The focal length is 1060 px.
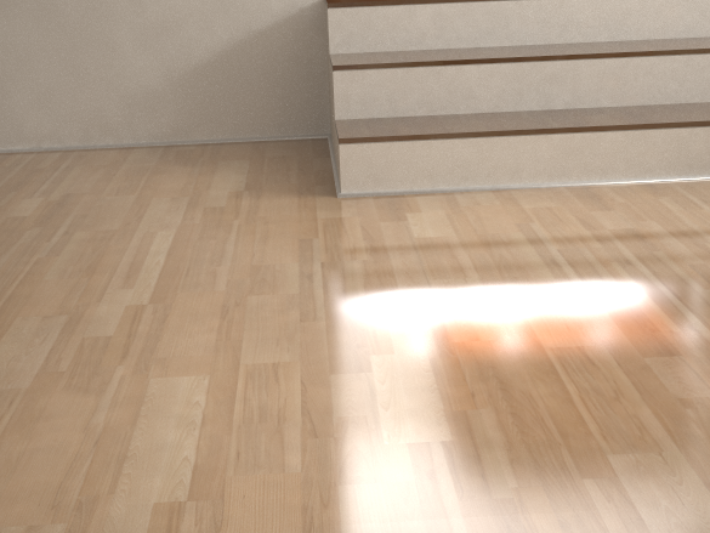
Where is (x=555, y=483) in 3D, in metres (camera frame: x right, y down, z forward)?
(0.24, 0.26, 1.40)

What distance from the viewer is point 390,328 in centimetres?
188

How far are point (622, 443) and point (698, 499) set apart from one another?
0.15m

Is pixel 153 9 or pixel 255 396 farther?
pixel 153 9

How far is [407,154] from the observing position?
2685 mm

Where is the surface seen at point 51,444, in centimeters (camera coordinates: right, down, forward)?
(-42, 24, 153)

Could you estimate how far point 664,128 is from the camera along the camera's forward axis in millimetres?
2703

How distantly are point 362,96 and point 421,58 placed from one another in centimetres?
20

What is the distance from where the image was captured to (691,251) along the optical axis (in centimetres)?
221

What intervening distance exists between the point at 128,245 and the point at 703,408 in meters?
1.30

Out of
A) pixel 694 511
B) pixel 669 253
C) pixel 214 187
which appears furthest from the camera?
pixel 214 187

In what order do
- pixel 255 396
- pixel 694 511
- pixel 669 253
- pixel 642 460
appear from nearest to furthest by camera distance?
pixel 694 511, pixel 642 460, pixel 255 396, pixel 669 253

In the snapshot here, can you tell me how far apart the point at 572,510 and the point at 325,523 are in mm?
289

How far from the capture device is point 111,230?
2503mm

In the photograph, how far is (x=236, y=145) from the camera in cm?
335

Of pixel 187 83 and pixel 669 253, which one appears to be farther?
pixel 187 83

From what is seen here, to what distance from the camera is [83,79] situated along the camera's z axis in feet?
10.9

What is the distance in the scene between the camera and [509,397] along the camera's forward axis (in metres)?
1.62

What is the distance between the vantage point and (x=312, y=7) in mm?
3284

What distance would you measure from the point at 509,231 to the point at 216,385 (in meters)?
0.92

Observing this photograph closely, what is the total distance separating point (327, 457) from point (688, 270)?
0.96 meters

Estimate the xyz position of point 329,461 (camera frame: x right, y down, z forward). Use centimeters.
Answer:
(-3, 25, 146)
